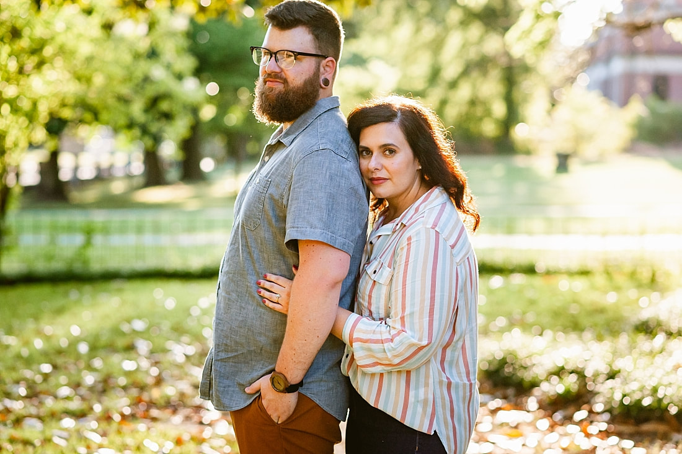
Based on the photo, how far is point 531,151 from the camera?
45.2m

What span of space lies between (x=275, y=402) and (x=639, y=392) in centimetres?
415

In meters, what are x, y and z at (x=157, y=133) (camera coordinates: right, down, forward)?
(-6.81, -3.46, 25.20)

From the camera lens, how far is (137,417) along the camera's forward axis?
583 centimetres

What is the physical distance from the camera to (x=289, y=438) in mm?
2516

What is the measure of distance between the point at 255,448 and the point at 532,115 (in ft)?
110

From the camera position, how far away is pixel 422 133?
255 centimetres

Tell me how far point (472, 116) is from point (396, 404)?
88.4ft

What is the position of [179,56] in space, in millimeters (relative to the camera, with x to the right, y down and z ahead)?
(-5129, -5424, 21594)

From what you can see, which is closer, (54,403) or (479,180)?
(54,403)

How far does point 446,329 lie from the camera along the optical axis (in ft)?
7.85

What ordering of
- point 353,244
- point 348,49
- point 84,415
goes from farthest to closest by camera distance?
point 348,49 > point 84,415 > point 353,244

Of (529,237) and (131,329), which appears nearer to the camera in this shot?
(131,329)

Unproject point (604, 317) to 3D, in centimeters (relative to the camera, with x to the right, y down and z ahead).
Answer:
(356, 122, 919)

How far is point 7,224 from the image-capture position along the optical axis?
39.2ft

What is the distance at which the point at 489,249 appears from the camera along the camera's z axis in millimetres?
14336

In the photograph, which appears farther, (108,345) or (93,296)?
(93,296)

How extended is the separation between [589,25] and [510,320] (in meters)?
4.10

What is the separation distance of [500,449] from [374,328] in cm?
309

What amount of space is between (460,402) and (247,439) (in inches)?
32.1

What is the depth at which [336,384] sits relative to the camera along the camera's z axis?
2598 millimetres

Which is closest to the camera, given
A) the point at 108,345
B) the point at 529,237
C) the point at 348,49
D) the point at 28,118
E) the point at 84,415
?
the point at 84,415

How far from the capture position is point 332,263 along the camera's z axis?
237cm
